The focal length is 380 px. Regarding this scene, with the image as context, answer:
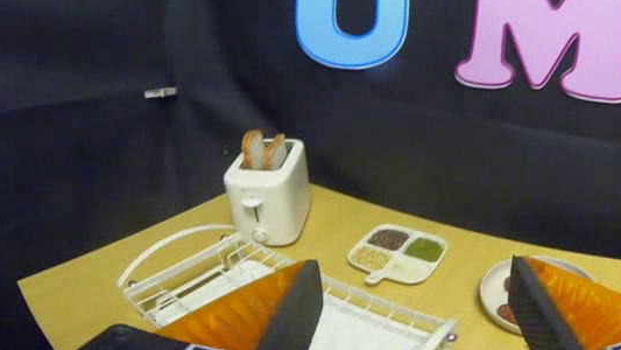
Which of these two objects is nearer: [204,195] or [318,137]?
[318,137]

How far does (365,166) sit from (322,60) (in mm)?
298

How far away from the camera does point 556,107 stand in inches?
22.53

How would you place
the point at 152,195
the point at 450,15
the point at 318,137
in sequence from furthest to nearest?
the point at 152,195
the point at 318,137
the point at 450,15

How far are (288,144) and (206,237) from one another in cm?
28.1

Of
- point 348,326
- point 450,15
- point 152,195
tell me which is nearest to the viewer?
point 348,326

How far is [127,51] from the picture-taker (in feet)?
3.18

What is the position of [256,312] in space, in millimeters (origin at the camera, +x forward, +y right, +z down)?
(121, -21, 53)

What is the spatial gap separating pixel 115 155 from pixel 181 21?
481 mm

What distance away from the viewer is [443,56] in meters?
0.66

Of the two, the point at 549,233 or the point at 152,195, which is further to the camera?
the point at 152,195

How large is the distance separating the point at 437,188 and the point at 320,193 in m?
0.28

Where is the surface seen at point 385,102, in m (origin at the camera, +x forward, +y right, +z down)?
(0.784, 0.156, -0.176)

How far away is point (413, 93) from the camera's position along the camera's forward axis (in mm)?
735

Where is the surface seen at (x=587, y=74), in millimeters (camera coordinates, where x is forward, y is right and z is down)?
(510, 473, -190)

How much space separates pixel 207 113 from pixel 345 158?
1.529 ft

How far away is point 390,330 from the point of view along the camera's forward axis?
49.1 cm

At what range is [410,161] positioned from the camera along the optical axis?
2.654 ft

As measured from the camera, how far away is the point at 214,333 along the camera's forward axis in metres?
0.11

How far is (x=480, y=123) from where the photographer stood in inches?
26.61

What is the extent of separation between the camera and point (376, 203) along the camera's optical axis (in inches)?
36.06

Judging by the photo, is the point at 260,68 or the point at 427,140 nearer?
the point at 427,140

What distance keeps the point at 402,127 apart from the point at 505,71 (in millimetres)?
259
